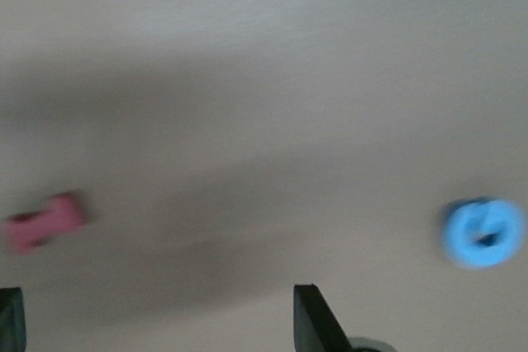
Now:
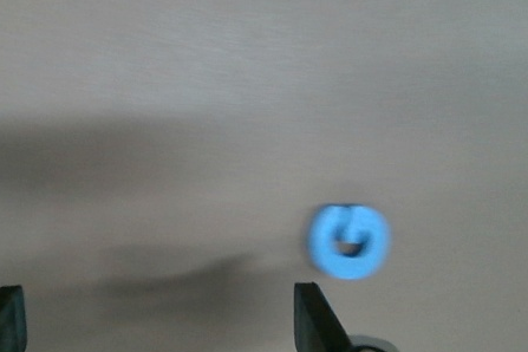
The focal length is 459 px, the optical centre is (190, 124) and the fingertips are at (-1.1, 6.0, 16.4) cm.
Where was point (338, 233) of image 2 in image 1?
[474, 226]
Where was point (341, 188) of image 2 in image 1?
[475, 182]
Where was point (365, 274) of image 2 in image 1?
[501, 261]
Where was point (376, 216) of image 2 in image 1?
[512, 208]
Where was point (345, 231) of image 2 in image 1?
[481, 224]
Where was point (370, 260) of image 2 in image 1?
[506, 247]
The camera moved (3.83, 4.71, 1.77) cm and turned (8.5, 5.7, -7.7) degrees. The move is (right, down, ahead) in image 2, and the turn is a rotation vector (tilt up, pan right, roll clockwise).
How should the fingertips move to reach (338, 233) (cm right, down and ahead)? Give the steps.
In image 1: (474, 226)
Lens distortion: small
Without the rotation = (474, 226) rotated by (-8.5, -5.7, 7.7) degrees = (406, 327)
Shift in y = 327 − 233 = 94 px
Pixels from centre = 327 − 124 = 203 px
Depth = (focal length × move down − pixels from centre × move ahead) / shift = (459 × 4.71 − 203 × 1.77) / 94 = (2161.89 − 359.31) / 94 = 1802.58 / 94 = 19.2 cm
Right of the camera = (x − centre x) × depth / focal length = (338 − 190) × 19.2 / 459 = 6.2 cm
Down from the camera = (y − centre y) × depth / focal length = (233 − 124) × 19.2 / 459 = 4.6 cm
Offset = (right, down, depth) − fingertips = (6.2, 4.6, 19.2) − (-1.1, 6.0, 16.4) = (7.3, -1.4, 2.8) cm
Is that point where the fingertips would close? no
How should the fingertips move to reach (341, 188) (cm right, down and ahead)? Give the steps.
In image 1: (475, 182)
Lens distortion: small
Without the rotation = (475, 182) rotated by (-8.5, -5.7, 7.7) degrees = (410, 282)
Shift in y = 282 − 188 = 94 px
Pixels from centre = 282 − 124 = 158 px
Depth = (focal length × move down − pixels from centre × move ahead) / shift = (459 × 4.71 − 158 × 1.77) / 94 = (2161.89 − 279.66) / 94 = 1882.23 / 94 = 20.0 cm
Right of the camera = (x − centre x) × depth / focal length = (341 − 190) × 20.0 / 459 = 6.6 cm
Down from the camera = (y − centre y) × depth / focal length = (188 − 124) × 20.0 / 459 = 2.8 cm
Offset = (right, down, depth) − fingertips = (6.6, 2.8, 20.0) − (-1.1, 6.0, 16.4) = (7.7, -3.2, 3.6) cm
Is that point where the fingertips would close? no
